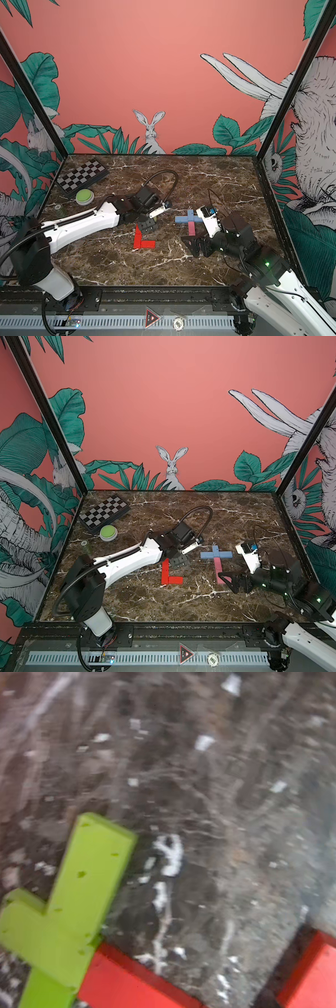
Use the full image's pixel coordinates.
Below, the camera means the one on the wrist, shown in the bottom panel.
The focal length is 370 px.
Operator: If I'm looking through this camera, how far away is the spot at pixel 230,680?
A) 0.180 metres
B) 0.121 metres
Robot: A) 0.180 metres
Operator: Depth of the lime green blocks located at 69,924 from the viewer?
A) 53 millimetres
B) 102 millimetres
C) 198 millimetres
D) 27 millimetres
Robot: C) 198 millimetres
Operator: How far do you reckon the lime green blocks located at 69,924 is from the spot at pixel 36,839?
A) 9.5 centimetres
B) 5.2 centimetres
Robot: B) 5.2 centimetres
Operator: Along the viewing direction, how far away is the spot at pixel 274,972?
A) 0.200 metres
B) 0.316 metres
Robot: A) 0.200 metres
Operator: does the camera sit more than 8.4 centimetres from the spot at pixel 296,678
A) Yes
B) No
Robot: A) Yes
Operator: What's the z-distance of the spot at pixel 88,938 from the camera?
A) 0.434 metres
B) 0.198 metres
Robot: B) 0.198 metres
